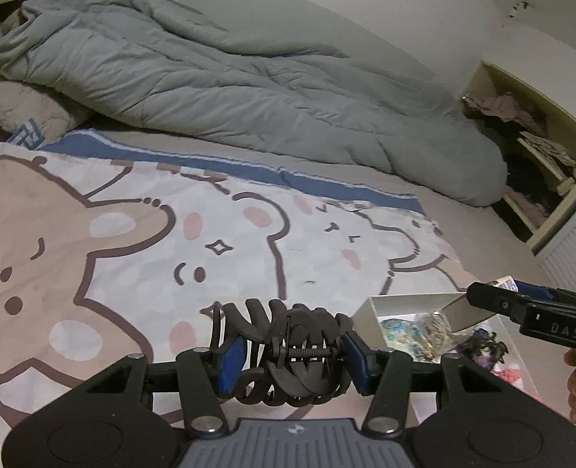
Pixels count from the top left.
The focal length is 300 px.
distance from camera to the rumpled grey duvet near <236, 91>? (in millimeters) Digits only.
638
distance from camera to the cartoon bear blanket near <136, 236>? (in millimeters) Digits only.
356
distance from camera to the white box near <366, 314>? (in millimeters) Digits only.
363
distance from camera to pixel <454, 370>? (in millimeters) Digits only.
77
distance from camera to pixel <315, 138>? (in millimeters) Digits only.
726
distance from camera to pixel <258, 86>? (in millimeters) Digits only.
713
